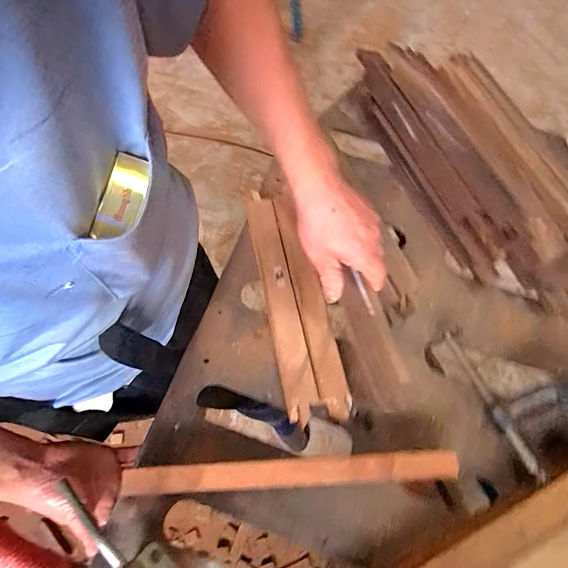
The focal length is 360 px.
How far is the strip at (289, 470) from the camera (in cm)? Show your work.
Edges: (122, 480), (458, 463)
True size ≈ 34.7 cm
Size in the image = √((458 - 122)² + (480 - 463)²) = 336 px
Distance from the camera = focal length · true size / size in the image = 360 · 34.7 / 336 = 37.2 cm
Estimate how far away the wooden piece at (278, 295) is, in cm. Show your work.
Edges: (256, 192), (305, 425)
True size ≈ 29.8 cm
Size in the image = √((305 - 256)² + (425 - 192)²) = 238 px
Distance from the camera = focal length · true size / size in the image = 360 · 29.8 / 238 = 45.1 cm
